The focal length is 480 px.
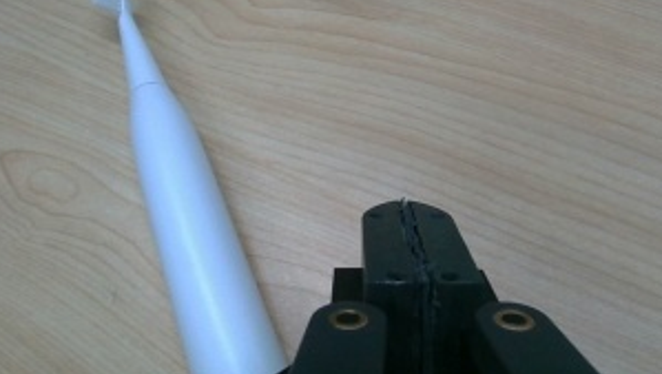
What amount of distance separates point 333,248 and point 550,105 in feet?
0.329

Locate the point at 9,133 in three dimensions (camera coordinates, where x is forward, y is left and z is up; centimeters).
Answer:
(21.3, 13.6, 2.2)

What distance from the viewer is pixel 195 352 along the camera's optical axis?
0.140 meters

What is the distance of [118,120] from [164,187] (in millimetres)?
61

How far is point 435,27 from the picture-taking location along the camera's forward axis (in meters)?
0.212

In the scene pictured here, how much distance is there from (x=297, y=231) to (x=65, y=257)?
84 mm

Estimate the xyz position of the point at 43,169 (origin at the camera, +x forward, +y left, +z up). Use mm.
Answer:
(200, 115, 7)

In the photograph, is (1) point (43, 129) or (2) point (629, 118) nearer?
(2) point (629, 118)

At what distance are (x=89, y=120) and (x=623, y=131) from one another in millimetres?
213

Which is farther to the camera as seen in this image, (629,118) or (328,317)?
(629,118)

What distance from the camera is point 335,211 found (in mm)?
170

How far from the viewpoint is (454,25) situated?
0.690 feet

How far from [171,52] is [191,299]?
0.419 feet

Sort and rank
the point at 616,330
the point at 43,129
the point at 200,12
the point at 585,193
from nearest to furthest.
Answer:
the point at 616,330, the point at 585,193, the point at 43,129, the point at 200,12

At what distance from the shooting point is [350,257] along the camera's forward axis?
0.524 ft

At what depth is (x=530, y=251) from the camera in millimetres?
152

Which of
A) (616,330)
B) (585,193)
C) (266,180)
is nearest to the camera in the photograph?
(616,330)

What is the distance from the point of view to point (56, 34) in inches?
9.63

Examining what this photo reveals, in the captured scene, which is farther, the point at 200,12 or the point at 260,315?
the point at 200,12

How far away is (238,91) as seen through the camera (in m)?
0.207

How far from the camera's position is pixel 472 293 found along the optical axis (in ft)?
0.254

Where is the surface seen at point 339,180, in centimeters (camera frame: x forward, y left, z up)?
(17.7, -0.3, 0.2)
